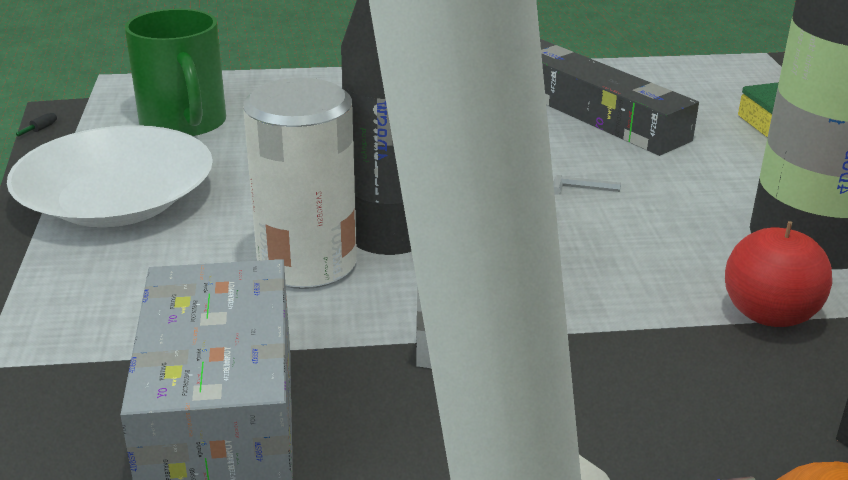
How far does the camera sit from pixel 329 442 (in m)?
0.54

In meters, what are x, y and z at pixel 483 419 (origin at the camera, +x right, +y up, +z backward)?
(0.016, -0.049, -0.283)

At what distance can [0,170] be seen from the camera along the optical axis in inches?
82.08

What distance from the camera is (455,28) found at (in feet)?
0.76

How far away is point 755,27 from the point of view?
9.328ft

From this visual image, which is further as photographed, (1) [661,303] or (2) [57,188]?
(2) [57,188]

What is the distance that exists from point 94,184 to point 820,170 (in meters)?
0.51

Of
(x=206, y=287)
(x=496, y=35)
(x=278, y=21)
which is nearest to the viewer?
(x=496, y=35)

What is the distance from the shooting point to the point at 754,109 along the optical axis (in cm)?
87.1

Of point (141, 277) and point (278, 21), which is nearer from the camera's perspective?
point (141, 277)

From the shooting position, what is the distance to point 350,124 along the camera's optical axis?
2.059 ft

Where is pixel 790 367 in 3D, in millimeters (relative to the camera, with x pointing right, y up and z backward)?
(214, -75, -601)

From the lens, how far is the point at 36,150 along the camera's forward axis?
2.543 feet

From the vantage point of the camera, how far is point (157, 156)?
80.0 cm

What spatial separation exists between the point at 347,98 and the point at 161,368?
21.3 cm

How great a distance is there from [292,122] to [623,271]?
244 millimetres

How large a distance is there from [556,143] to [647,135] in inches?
2.90
